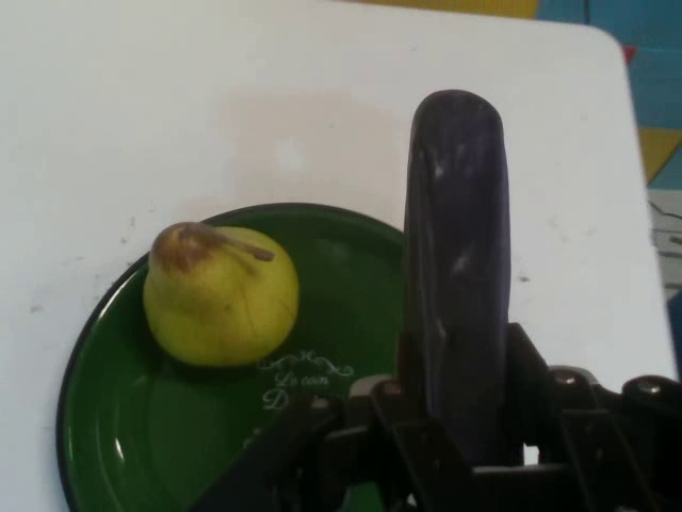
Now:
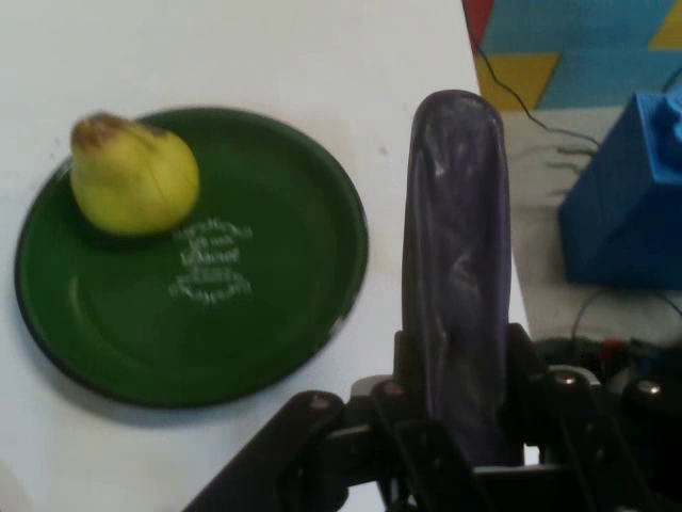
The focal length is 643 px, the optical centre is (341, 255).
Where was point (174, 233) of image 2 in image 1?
[258, 366]
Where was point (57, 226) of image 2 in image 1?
[119, 344]
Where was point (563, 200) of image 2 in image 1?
[672, 295]
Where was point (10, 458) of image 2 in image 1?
out of view
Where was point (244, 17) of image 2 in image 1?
[365, 90]
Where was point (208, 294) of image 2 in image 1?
hidden
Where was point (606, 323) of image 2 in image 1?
out of view
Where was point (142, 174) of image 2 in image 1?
[233, 302]
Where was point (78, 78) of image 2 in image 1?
[167, 147]
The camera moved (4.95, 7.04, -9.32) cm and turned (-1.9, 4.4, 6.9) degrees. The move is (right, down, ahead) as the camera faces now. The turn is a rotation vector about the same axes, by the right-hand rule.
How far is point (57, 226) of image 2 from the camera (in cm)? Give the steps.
Same point in image 1: (119, 344)
Lens distortion: small
Without the rotation = (119, 344) rotated by (1.9, -4.4, -6.9) degrees = (75, 354)
Shift in y = 354 - 226 = 128 px
Pixels from centre = 354 - 255 = 99 px
Depth = (focal length * move down - pixels from centre * move ahead) / shift = (643 * 7.04 - 99 * (-9.32)) / 128 = (4526.72 - (-922.68)) / 128 = 5449.4 / 128 = 42.6 cm
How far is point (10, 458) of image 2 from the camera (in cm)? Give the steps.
Same point in image 1: out of view, so can't triangulate
Depth ~ 38.1 cm
